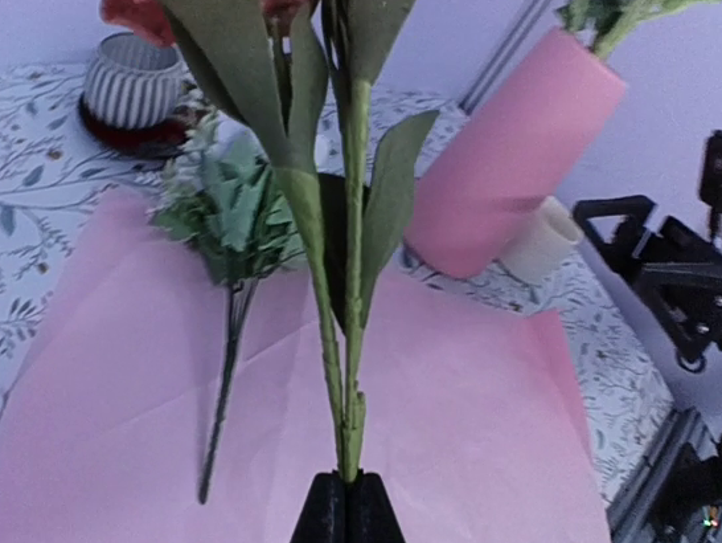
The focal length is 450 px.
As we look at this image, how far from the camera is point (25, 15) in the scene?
1.126 ft

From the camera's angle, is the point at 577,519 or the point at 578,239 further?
the point at 578,239

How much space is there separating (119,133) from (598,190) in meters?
0.738

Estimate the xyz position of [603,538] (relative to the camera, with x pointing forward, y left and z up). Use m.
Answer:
(0.359, -0.248, -0.271)

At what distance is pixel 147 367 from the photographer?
28.2 cm

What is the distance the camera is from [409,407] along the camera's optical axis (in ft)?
1.184

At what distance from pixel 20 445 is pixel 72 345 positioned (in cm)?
8.0

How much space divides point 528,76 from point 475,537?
0.388 m

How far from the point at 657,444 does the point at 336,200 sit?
2.086 ft

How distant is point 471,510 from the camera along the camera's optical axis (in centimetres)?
32.7

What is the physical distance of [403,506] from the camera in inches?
11.95

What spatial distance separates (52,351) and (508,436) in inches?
15.25

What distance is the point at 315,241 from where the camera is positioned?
0.277 feet

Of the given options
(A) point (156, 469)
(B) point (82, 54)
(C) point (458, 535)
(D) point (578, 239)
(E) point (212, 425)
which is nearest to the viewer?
(A) point (156, 469)

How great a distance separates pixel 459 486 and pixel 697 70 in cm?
70.0

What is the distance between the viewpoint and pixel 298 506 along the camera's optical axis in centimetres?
27.2

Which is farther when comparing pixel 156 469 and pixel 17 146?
pixel 17 146

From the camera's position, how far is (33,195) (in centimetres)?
31.1

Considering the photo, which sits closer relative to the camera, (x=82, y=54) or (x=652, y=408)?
(x=82, y=54)

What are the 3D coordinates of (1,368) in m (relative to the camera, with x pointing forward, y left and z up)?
(0.227, 0.236, -0.066)

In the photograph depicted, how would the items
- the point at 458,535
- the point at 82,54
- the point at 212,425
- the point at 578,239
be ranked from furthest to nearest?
the point at 578,239 > the point at 82,54 > the point at 458,535 > the point at 212,425

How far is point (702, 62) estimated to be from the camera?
521 millimetres

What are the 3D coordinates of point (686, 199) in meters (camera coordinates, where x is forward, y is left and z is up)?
(0.594, -0.529, 0.113)
